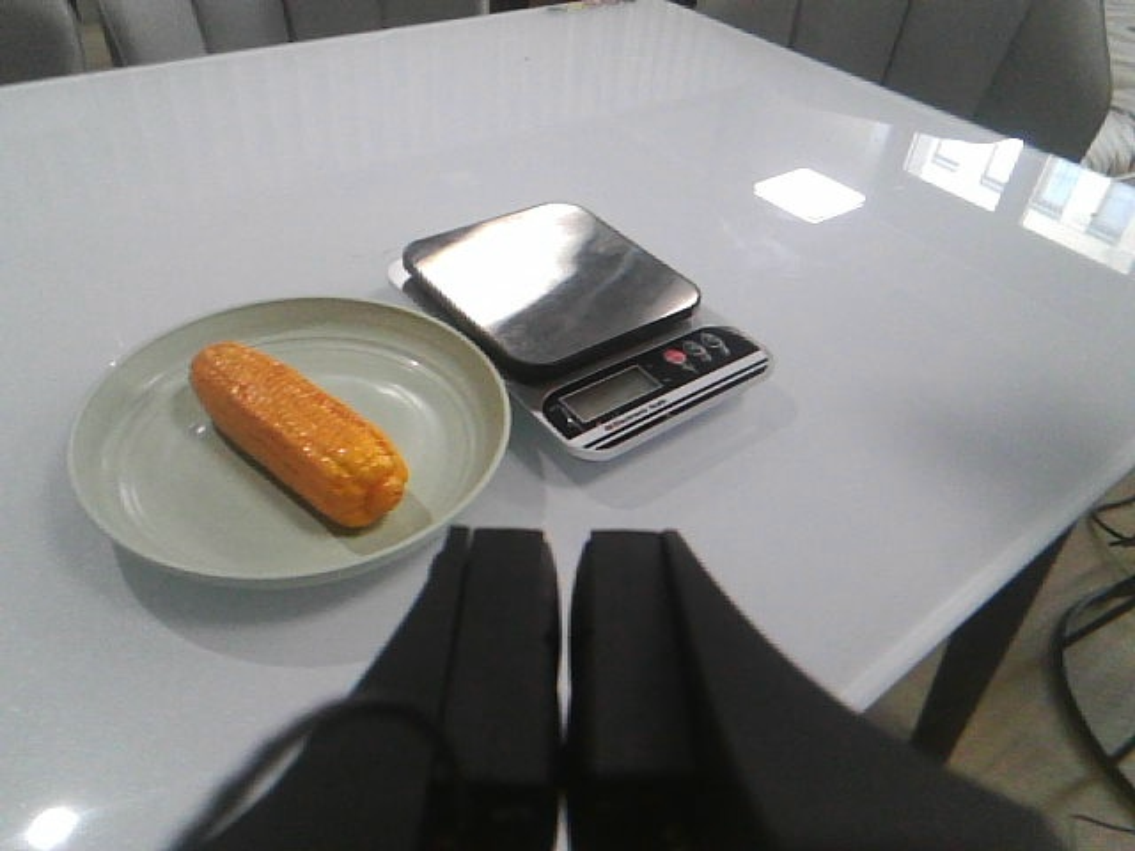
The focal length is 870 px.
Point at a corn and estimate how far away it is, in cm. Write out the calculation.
Location: (309, 438)
Endpoints: (266, 467), (325, 393)
Span in pixels = sqrt((325 - 266)^2 + (467 - 393)^2) = 95 px
Physical span ≈ 4.2 cm
Distance = focal length * physical span / span in pixels = 870 * 4.2 / 95 = 38.5 cm
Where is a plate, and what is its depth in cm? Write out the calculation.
Location: (164, 486)
Endpoints: (70, 469), (510, 414)
Span in pixels = sqrt((510 - 70)^2 + (469 - 414)^2) = 443 px
Physical span ≈ 19.3 cm
Distance = focal length * physical span / span in pixels = 870 * 19.3 / 443 = 37.9 cm
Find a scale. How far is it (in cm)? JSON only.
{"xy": [580, 318], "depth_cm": 47.9}
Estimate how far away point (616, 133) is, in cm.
77.9
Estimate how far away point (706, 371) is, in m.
0.474
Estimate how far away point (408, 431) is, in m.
0.442
